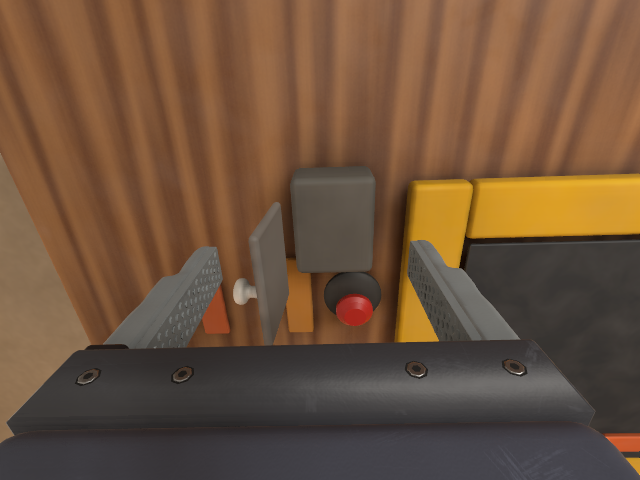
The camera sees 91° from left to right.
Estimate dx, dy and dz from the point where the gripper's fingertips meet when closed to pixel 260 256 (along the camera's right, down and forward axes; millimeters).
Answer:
(-30, -1, 11)

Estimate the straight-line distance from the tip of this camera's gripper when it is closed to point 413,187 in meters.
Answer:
0.155

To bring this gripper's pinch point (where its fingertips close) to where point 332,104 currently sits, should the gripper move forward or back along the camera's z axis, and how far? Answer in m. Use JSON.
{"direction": "forward", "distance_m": 0.104}

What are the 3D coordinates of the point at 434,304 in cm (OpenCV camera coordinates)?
(4.5, 2.6, 12.5)

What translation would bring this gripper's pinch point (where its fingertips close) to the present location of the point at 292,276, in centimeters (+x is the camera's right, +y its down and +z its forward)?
(-2.6, 2.8, 17.4)

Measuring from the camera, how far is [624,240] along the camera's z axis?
0.295 metres

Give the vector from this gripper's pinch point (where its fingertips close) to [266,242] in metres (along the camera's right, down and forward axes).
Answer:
(-0.028, -0.009, 0.022)

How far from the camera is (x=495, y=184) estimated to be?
27.5 centimetres

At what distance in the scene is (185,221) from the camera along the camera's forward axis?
1.042 ft

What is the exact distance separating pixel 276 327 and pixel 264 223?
73 mm

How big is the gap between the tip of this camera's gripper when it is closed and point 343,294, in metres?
0.189

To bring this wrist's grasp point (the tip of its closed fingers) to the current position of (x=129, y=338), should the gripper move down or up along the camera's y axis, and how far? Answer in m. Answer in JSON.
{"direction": "down", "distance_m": 0.020}

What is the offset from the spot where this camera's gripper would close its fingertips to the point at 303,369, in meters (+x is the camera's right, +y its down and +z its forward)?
(0.000, 0.018, -0.095)

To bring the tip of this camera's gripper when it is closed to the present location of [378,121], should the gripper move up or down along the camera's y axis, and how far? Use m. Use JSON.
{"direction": "up", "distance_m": 0.113}

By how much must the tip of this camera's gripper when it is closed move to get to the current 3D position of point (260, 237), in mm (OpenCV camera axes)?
(-30, -12, 10)

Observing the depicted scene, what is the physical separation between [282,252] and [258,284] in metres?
0.049

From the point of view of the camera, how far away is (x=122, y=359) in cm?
7.3

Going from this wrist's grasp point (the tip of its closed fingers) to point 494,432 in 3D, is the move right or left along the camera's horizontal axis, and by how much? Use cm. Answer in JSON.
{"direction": "right", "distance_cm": 3.3}

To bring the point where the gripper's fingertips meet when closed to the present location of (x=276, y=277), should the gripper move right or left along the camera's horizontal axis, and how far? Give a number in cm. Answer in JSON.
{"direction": "left", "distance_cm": 2.6}

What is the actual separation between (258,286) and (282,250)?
0.163 ft
